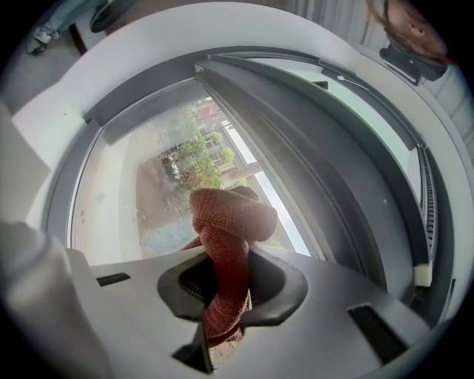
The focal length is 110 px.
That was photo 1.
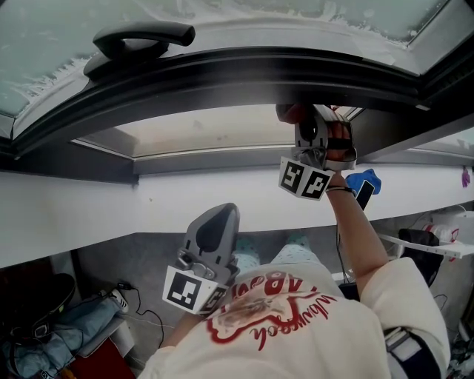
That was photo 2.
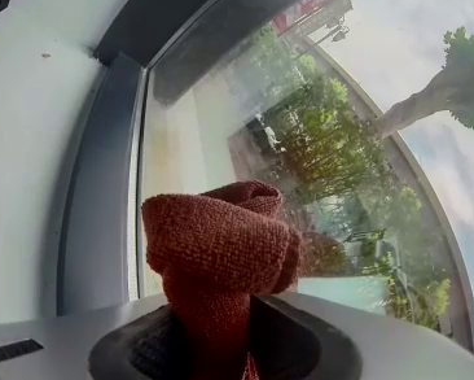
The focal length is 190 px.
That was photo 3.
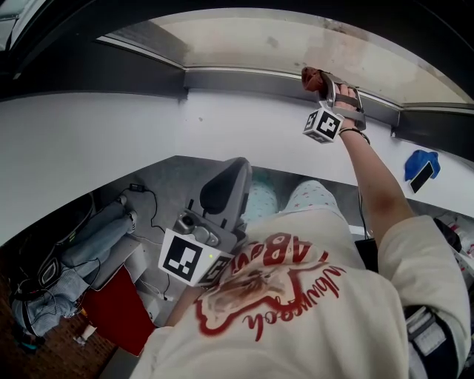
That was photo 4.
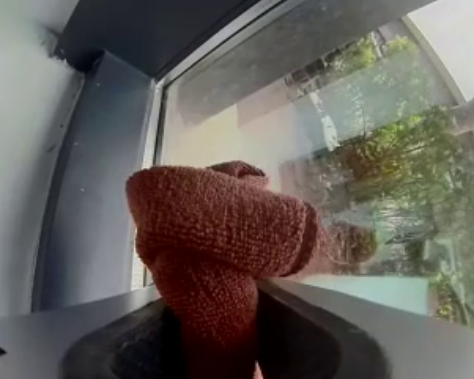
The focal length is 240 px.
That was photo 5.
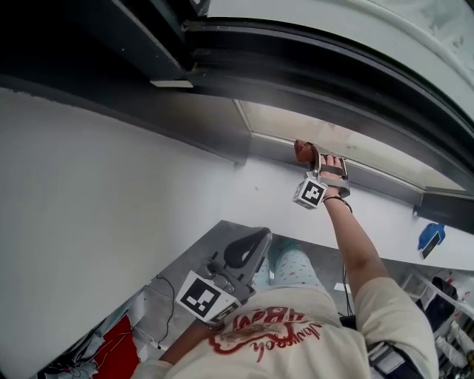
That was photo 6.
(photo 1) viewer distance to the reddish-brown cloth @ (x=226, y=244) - 7 cm
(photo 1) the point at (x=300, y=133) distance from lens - 9 cm
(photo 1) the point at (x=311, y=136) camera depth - 9 cm
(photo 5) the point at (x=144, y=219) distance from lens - 8 cm
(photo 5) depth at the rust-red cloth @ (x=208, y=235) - 8 cm
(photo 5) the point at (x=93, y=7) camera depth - 15 cm
